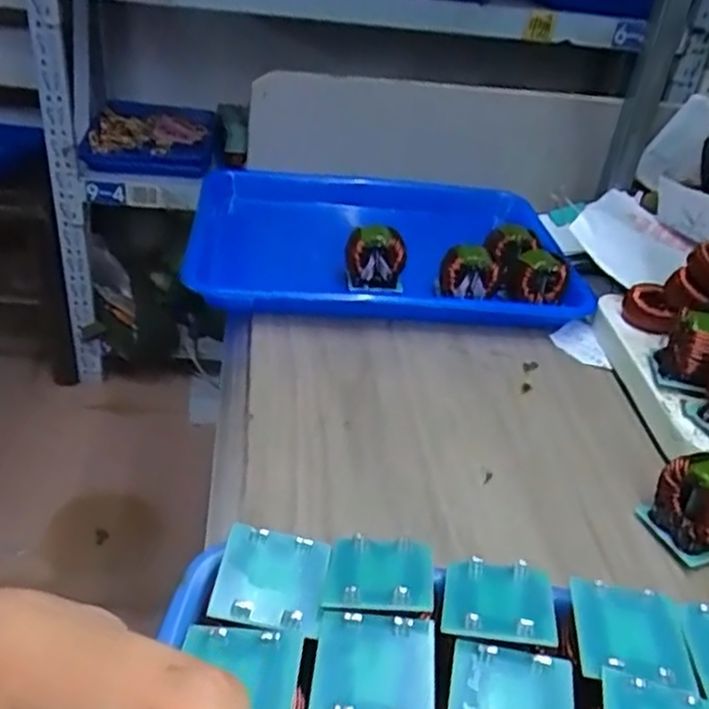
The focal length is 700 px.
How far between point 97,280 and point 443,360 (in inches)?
46.67

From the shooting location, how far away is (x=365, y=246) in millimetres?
577

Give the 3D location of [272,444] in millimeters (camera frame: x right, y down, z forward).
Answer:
(-51, 56, 435)

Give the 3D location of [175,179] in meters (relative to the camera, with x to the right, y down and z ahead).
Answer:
(-0.350, -0.343, 1.371)

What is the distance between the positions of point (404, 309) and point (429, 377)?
0.06 m

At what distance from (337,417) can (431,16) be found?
1.21 m

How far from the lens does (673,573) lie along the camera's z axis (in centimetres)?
38.0

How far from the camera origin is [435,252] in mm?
766

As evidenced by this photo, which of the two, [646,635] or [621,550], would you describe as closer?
[646,635]

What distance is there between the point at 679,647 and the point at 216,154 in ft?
4.55

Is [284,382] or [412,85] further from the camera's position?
[412,85]

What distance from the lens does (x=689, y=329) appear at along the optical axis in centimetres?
45.7

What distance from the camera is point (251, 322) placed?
1.765ft

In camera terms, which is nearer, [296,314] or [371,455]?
[371,455]

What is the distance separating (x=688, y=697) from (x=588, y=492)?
6.69 inches

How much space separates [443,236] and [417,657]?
549 mm

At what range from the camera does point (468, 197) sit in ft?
2.38

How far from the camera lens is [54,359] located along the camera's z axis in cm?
162.8

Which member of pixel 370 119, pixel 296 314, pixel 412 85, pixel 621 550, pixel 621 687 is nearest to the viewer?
pixel 621 687

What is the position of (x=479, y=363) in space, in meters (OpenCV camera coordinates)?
(0.095, 0.007, 0.528)

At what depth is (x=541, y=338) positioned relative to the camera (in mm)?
565

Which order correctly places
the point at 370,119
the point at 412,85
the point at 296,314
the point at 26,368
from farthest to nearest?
1. the point at 26,368
2. the point at 370,119
3. the point at 412,85
4. the point at 296,314

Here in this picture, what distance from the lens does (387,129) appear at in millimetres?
827
